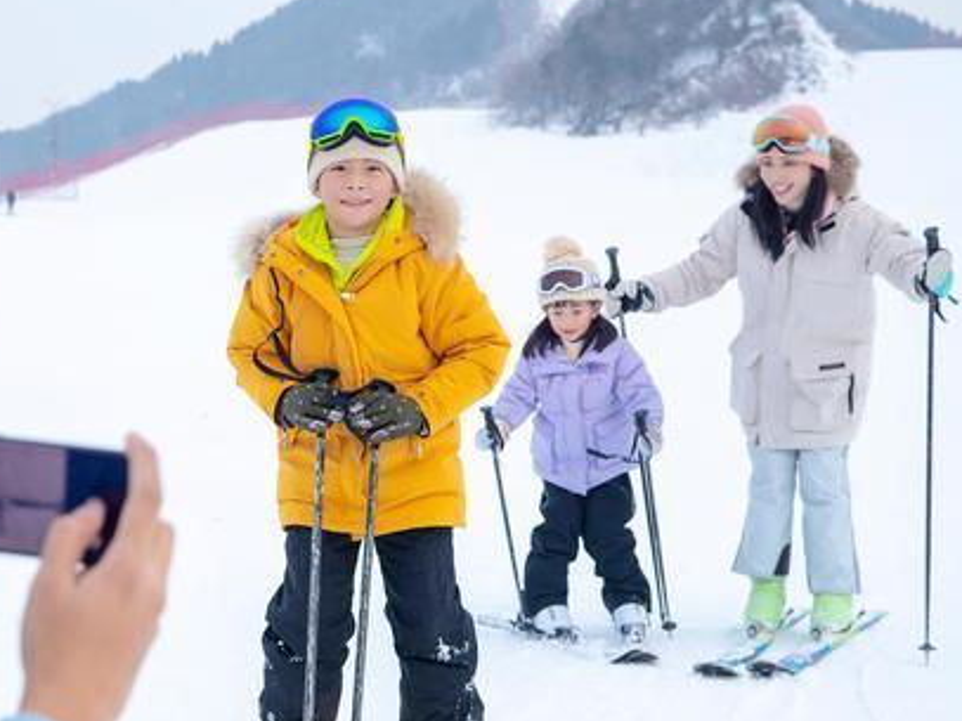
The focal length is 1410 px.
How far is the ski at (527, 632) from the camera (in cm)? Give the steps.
Opposite edges: (474, 617), (579, 641)
Real span ≈ 38.9 cm
Apparent span = √((579 - 474)² + (641 - 617)²) = 108 px
Depth = focal length · real span / apparent span = 1410 · 38.9 / 108 = 507.9 cm
